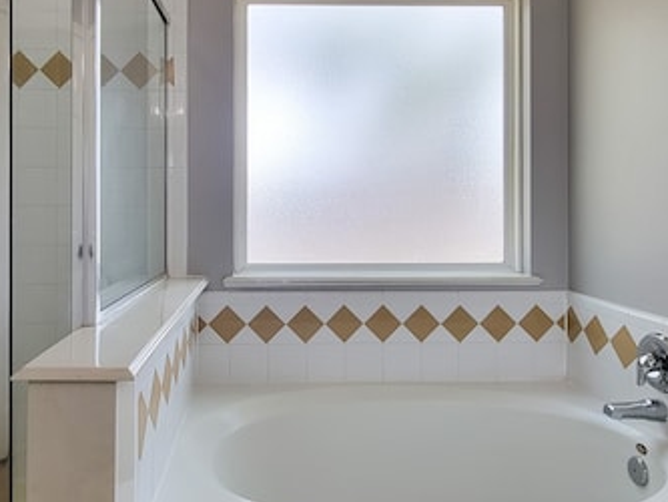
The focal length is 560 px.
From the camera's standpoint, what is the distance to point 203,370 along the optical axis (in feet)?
6.29

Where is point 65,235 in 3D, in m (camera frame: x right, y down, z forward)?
(-0.58, -0.03, 1.15)

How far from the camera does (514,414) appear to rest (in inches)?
73.2

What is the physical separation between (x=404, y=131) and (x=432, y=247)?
1.41 feet

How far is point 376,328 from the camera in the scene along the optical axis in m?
1.98

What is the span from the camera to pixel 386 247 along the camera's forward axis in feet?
6.72

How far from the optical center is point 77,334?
1.08m

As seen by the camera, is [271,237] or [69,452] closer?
[69,452]

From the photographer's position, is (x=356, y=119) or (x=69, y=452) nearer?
(x=69, y=452)

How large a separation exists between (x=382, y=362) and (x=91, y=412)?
4.10 feet

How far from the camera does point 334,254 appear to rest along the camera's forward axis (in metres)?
2.03

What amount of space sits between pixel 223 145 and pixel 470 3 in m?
1.02

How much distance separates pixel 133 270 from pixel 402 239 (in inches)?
38.1

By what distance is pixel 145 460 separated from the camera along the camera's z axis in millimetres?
1136

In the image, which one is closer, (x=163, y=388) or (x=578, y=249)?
(x=163, y=388)

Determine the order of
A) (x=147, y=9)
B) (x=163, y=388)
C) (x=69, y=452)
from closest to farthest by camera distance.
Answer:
(x=69, y=452) → (x=163, y=388) → (x=147, y=9)

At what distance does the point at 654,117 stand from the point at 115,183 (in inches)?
56.2

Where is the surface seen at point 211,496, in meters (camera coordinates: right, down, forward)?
(-0.27, 0.51, 1.22)

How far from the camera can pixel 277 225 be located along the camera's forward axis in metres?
1.99

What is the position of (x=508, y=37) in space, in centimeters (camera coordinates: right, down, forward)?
(62, -78, 202)

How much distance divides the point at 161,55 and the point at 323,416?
4.20ft

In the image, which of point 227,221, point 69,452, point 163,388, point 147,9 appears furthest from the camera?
point 227,221

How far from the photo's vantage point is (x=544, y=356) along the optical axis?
2.05 meters
